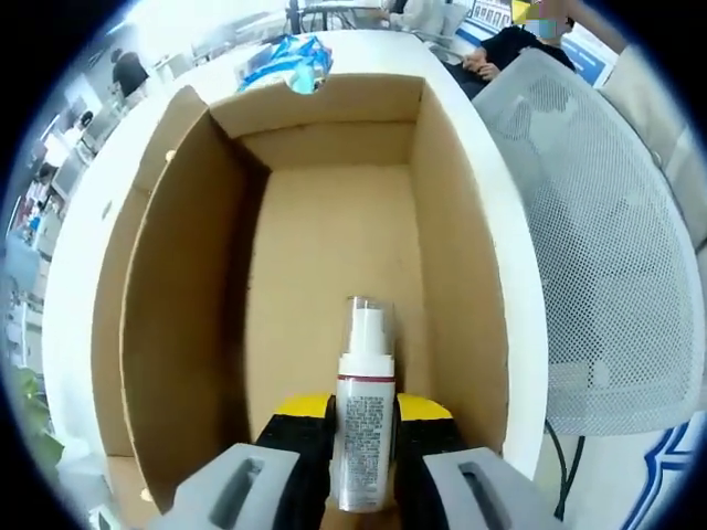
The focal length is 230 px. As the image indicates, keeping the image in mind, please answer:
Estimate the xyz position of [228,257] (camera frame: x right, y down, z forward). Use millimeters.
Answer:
(-103, -23, 153)

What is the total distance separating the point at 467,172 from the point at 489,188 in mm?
139

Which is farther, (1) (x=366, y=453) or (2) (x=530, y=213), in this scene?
(2) (x=530, y=213)

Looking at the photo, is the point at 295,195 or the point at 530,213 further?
the point at 530,213

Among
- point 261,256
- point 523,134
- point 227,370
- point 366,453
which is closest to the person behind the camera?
point 366,453

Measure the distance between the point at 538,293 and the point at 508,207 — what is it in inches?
3.34

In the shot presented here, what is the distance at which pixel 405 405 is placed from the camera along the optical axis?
0.09 meters

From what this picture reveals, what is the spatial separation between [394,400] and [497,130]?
1.095ft

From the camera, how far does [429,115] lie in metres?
0.11

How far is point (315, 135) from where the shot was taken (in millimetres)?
147

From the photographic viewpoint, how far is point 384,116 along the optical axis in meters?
0.13

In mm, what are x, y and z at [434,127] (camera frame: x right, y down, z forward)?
(40, -92, 105)

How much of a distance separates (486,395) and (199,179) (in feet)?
0.63

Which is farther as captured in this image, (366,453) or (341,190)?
(341,190)

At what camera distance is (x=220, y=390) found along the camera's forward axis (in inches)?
5.05

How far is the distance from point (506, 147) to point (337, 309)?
28.9 cm

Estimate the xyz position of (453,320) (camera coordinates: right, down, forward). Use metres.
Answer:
(0.043, 0.016, 0.106)

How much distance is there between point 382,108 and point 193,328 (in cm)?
18.9

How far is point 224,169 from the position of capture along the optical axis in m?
0.14

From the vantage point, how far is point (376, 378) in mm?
100

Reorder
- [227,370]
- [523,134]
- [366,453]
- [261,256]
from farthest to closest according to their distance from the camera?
[523,134] > [261,256] > [227,370] > [366,453]

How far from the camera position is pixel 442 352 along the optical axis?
122 millimetres

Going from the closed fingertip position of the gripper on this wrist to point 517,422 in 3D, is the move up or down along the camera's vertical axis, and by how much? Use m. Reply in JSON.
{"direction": "down", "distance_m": 0.056}

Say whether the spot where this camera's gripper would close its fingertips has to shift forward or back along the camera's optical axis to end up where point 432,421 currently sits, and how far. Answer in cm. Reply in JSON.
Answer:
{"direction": "back", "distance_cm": 4.6}

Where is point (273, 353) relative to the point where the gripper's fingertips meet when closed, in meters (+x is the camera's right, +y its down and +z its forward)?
(-0.058, -0.007, 0.019)

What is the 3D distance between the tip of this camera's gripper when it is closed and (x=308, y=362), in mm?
38

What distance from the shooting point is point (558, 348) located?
15.8 cm
